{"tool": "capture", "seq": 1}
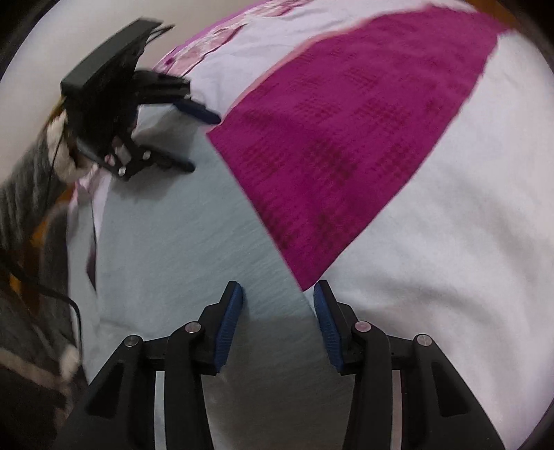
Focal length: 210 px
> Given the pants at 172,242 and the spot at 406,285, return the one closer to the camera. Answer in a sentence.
Between the pants at 172,242 and the spot at 406,285, the one that comes first in depth is the spot at 406,285.
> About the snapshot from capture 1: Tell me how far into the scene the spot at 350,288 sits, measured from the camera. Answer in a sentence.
Looking through the camera, the spot at 350,288 is about 10.2 cm away.
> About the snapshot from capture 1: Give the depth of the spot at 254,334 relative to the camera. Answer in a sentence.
Along the camera's viewing axis, the spot at 254,334 is 11.2 cm out.
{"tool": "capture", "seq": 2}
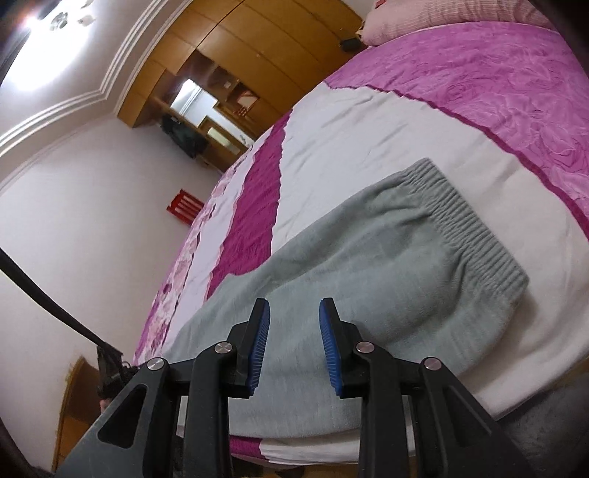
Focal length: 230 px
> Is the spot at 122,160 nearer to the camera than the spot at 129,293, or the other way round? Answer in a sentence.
Out of the spot at 129,293 and the spot at 122,160, closest to the camera is the spot at 129,293.
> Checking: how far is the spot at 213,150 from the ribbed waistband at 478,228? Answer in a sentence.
The spot at 213,150 and the ribbed waistband at 478,228 sit about 354.5 cm from each other.
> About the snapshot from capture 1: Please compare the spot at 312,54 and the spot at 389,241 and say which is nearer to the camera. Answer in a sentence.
Measured from the camera, the closer of the spot at 312,54 and the spot at 389,241 is the spot at 389,241.
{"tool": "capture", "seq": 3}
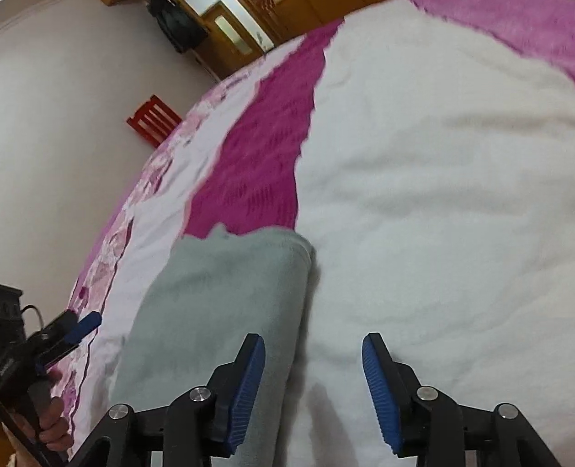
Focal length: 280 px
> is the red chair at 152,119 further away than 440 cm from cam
No
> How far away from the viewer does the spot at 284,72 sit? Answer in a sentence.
The camera sees the spot at 284,72 at a depth of 61.5 cm.
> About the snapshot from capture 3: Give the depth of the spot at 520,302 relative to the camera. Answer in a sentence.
The picture puts the spot at 520,302 at a depth of 9.6 cm.
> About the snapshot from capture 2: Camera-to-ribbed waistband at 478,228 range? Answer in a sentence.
The camera sees the ribbed waistband at 478,228 at a depth of 10.8 cm.
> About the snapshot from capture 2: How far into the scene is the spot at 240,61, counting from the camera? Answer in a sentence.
The distance between the lens and the spot at 240,61 is 197.1 cm.
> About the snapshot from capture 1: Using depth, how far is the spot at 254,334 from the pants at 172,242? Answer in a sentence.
The straight-line distance between the spot at 254,334 and the pants at 172,242 is 9.5 cm.
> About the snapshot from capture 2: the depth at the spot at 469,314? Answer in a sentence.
The z-distance from the camera to the spot at 469,314 is 9.2 cm.
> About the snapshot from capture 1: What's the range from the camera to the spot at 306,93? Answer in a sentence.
The camera is separated from the spot at 306,93 by 14.4 cm.
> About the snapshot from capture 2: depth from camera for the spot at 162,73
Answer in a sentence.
As far as I can tell, the spot at 162,73 is 191.3 cm from the camera.
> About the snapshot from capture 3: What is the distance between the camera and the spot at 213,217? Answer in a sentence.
Relative to the camera, the spot at 213,217 sits at a depth of 32.5 cm.
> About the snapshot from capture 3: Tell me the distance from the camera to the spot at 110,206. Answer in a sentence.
The camera sees the spot at 110,206 at a depth of 172.8 cm.
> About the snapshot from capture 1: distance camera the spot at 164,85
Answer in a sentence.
The camera depth at the spot at 164,85 is 14.4 cm.
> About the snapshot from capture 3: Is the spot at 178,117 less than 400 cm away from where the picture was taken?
Yes
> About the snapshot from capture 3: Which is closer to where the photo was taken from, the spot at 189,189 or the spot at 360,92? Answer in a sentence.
From the camera's viewpoint, the closer of the spot at 189,189 and the spot at 360,92 is the spot at 360,92.
